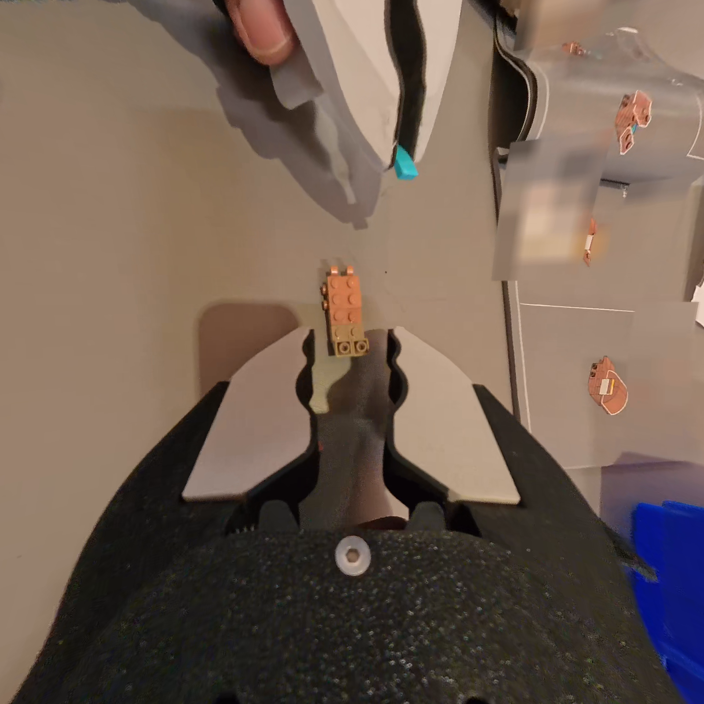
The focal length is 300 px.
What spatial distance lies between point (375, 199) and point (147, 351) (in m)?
0.14

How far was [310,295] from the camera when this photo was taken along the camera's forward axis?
0.16 metres

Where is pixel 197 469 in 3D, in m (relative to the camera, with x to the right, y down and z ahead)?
(-0.035, 0.027, 0.067)

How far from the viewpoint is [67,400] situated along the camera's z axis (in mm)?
128

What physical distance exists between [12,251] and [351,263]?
154 mm

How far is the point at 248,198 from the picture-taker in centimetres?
15.7

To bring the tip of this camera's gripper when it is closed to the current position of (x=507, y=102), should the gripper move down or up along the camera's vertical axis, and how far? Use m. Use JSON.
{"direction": "up", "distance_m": 0.160}

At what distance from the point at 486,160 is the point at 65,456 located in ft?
0.90

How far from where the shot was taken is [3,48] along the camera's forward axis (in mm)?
143

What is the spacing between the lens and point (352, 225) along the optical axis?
0.545 feet

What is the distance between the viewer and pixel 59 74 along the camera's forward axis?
147mm

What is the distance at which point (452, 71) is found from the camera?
0.20 meters

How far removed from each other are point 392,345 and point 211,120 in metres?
0.16

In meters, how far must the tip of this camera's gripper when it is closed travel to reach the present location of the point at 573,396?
0.14

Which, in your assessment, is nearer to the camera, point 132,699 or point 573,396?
point 132,699

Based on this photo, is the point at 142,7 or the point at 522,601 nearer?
the point at 522,601

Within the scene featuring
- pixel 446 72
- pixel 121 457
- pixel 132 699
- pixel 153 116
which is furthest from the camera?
pixel 153 116

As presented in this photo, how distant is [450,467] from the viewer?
69mm

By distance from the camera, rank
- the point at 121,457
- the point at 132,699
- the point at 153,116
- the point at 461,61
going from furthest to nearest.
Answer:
the point at 461,61, the point at 153,116, the point at 121,457, the point at 132,699

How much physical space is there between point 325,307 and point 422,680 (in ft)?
0.43

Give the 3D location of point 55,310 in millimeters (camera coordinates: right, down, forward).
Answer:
(-132, -19, 132)

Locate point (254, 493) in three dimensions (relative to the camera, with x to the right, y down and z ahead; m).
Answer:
(-0.021, 0.030, 0.063)

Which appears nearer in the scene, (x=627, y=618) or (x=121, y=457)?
(x=627, y=618)

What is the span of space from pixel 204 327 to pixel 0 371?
81mm

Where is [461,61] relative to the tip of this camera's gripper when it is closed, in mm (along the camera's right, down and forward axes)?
(73, -185, 54)

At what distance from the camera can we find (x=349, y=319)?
144 mm

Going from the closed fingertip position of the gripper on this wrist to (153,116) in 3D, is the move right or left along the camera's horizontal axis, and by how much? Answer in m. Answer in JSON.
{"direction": "left", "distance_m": 0.103}
